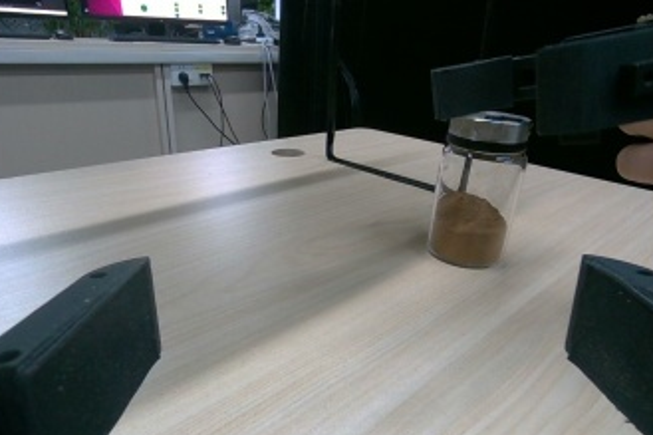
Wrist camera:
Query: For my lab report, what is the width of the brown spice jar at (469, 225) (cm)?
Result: 5.1
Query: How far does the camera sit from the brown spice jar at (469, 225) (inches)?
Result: 12.2
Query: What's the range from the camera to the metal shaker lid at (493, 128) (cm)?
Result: 28.0
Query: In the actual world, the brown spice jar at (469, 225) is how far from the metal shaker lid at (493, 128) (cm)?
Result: 7.0
